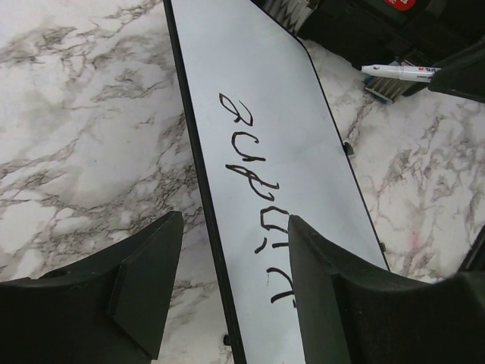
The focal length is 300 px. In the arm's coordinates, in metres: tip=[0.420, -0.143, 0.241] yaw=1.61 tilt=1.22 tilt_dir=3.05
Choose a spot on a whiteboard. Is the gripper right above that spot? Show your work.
Whiteboard: at (271, 161)
Going straight down, the gripper lands at: (211, 235)
Gap right in the image ≈ 0.065 m
Gap up in the image ≈ 0.078 m
Image right, in the arm's axes = (cos(yaw), sin(yaw)) = (cos(1.61), sin(1.61)) = (-0.039, 0.999)
Image up, in the arm's axes = (-sin(yaw), cos(yaw)) = (-0.999, -0.039)
Move = gap right × image right + gap up × image up = 0.065 × (-0.039, 0.999) + 0.078 × (-0.999, -0.039) = (-0.080, 0.062) m
New position = tip + move = (0.420, -0.143) + (-0.080, 0.062) = (0.340, -0.081) m
Distance to move = √((-0.080)² + 0.062²) = 0.101 m
Lined up (within 0.02 m)? 0.101 ≥ 0.02, so no
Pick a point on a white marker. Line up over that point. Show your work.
White marker: at (402, 72)
Going straight down, the gripper lands at: (211, 235)
Gap right in the image ≈ 0.127 m
Gap up in the image ≈ 0.119 m
Image right, in the arm's axes = (cos(yaw), sin(yaw)) = (cos(1.61), sin(1.61)) = (-0.039, 0.999)
Image up, in the arm's axes = (-sin(yaw), cos(yaw)) = (-0.999, -0.039)
Move = gap right × image right + gap up × image up = 0.127 × (-0.039, 0.999) + 0.119 × (-0.999, -0.039) = (-0.124, 0.122) m
New position = tip + move = (0.420, -0.143) + (-0.124, 0.122) = (0.296, -0.021) m
Distance to move = √((-0.124)² + 0.122²) = 0.174 m
Already lined up (within 0.02 m)? 0.174 ≥ 0.02, so no
